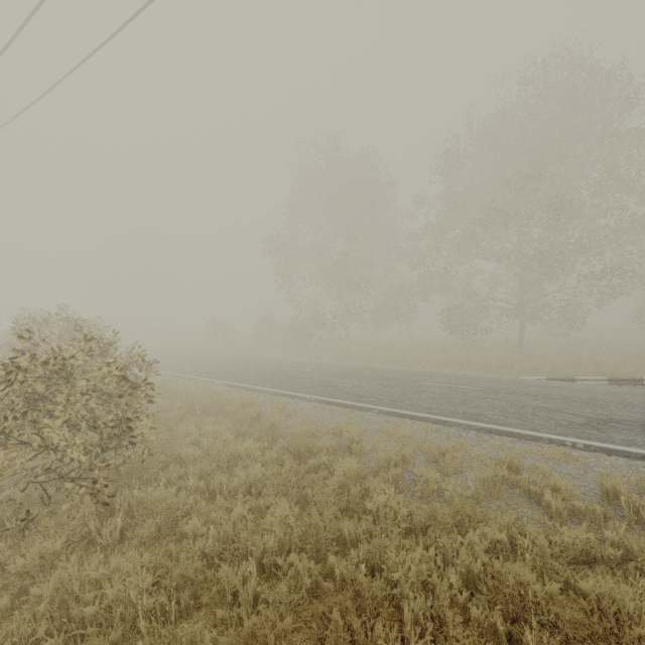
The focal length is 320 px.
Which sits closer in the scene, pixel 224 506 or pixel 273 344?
pixel 224 506

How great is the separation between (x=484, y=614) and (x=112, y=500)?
17.8ft

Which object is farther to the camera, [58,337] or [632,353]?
[632,353]

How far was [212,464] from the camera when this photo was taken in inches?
243

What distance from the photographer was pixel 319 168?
84.3 ft

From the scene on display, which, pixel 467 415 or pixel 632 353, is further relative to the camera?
pixel 632 353

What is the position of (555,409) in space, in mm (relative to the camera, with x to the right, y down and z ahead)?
(6647, 2483, 9188)

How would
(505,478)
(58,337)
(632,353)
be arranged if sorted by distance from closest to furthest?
(505,478), (58,337), (632,353)

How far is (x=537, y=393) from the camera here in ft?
35.9

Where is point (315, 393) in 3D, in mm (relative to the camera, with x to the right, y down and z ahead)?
(-243, 2633, 11953)

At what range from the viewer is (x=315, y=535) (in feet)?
14.3

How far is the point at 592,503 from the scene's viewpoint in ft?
15.6

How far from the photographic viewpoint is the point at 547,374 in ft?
50.7

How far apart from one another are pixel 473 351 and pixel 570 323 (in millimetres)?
8863

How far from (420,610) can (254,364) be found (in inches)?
639

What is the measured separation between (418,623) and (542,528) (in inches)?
106

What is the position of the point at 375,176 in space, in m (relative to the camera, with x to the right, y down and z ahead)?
(4.62, -12.72, 28.17)

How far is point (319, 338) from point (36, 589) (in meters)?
23.6

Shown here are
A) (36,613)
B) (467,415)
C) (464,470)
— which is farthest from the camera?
(467,415)

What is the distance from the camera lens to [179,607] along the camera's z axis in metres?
3.46

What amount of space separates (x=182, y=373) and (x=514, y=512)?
15.8 meters

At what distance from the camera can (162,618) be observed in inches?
126

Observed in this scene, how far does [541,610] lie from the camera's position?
129 inches
